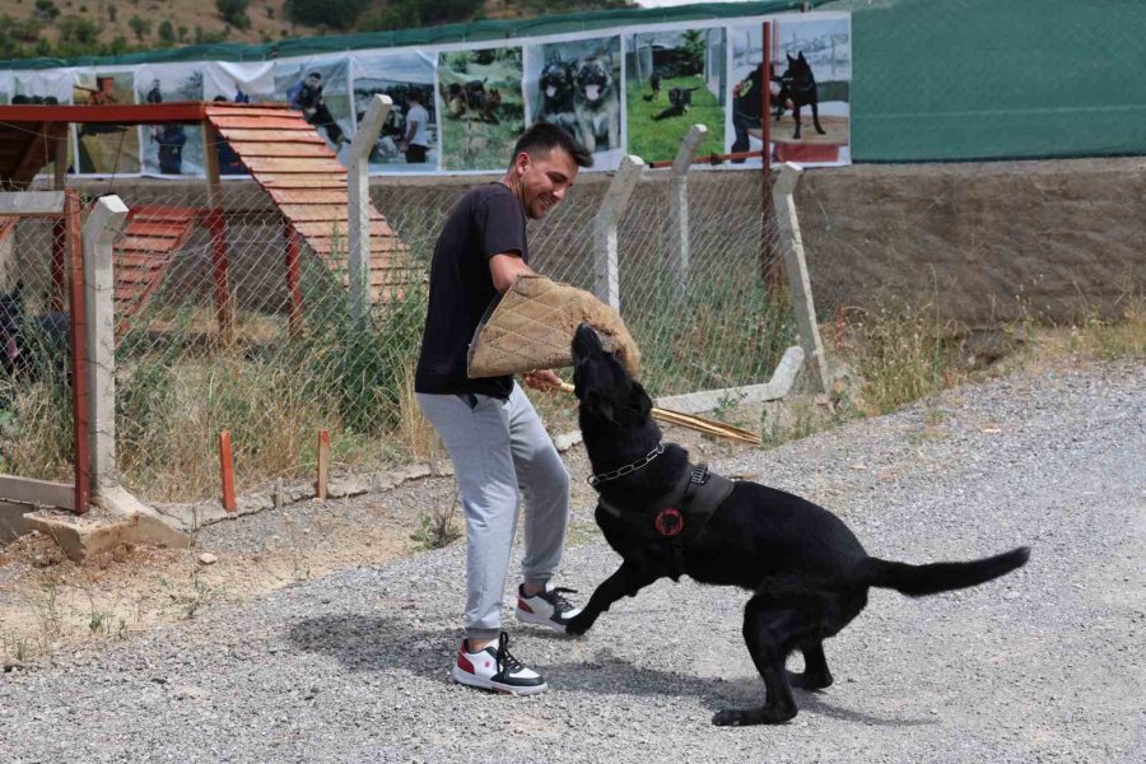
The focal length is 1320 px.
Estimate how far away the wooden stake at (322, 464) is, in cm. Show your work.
Opposite edges: (324, 428), (320, 499)
True size ≈ 36.9 cm
Size in the image = √((324 − 320)² + (499 − 428)²) = 71 px
Depth = focal length × true size / size in the image = 1320 × 36.9 / 71 = 686.0 cm
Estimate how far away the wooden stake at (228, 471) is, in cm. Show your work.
Opposite edges: (224, 430), (229, 512)
True size ≈ 40.6 cm
Size in the image = √((229 − 224)² + (512 − 430)²) = 82 px
Depth = focal length × true size / size in the image = 1320 × 40.6 / 82 = 653.6 cm
